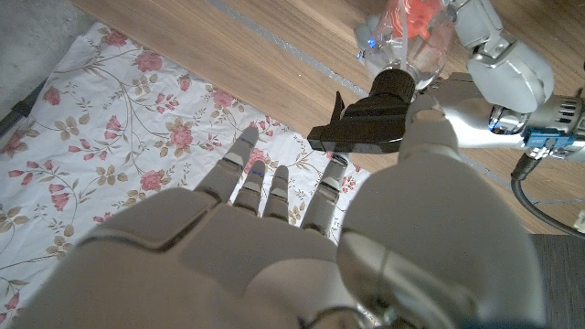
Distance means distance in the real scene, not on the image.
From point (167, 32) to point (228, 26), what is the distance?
0.590ft

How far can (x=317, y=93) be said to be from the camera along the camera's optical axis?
46.2 centimetres

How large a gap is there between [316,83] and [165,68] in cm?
43.6

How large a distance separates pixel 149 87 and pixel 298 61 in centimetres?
42.2

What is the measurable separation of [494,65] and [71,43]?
838 millimetres

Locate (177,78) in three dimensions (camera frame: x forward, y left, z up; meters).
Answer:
(0.572, 0.333, 0.244)

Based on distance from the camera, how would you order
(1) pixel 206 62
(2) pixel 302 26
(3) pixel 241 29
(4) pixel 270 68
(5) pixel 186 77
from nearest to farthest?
(2) pixel 302 26, (3) pixel 241 29, (4) pixel 270 68, (1) pixel 206 62, (5) pixel 186 77

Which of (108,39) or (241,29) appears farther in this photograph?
(108,39)

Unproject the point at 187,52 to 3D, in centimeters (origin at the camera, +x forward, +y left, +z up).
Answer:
(50.1, 26.7, 27.2)

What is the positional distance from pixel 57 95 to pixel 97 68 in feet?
0.330

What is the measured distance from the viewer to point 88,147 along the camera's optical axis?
0.481m

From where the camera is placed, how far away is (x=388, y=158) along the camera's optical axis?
57.8 centimetres

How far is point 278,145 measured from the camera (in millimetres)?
621

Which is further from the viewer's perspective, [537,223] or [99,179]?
[537,223]

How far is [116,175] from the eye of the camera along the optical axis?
1.616ft

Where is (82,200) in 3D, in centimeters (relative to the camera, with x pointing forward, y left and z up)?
(46.5, 48.8, -6.1)

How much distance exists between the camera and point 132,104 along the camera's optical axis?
0.526 meters

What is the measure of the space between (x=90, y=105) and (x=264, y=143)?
426 mm

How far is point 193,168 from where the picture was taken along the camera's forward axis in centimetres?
54.2

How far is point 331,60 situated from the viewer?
376mm

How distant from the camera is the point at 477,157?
1.484ft

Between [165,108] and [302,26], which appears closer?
[302,26]

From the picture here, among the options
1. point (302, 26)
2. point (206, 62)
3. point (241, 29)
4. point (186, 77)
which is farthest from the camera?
point (186, 77)
